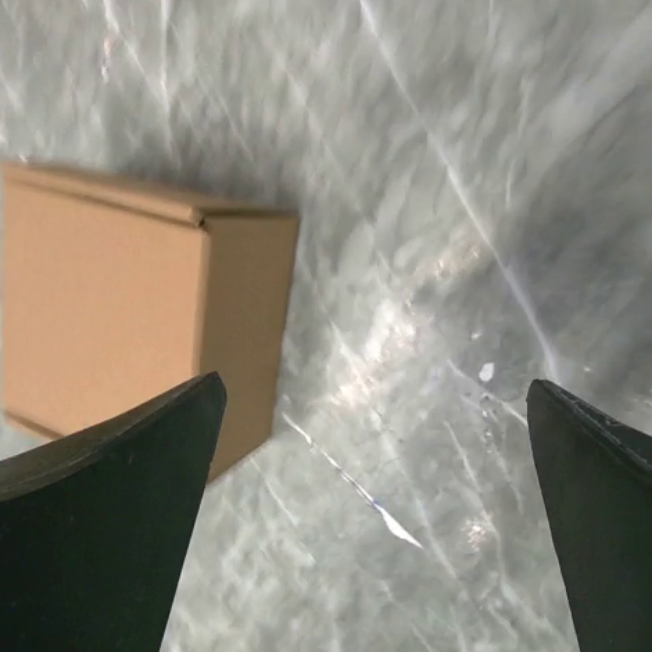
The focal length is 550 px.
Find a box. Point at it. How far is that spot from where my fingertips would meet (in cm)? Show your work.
Where the fingertips would meet: pixel (370, 394), depth ~ 14.9 cm
Box: pixel (142, 287), depth ~ 19.5 cm
Forward = object depth - fingertip depth = 19.5 - 14.9 = 4.6 cm
Right of the fingertips ~ -8.4 cm
Down from the fingertips ~ -3.3 cm
Straight-line distance = sqrt(forward**2 + right**2 + down**2) = sqrt(4.6**2 + (-8.4)**2 + (-3.3)**2) = 10.1 cm
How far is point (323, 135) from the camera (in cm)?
22.3
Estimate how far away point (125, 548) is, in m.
0.098
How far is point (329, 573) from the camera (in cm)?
27.0
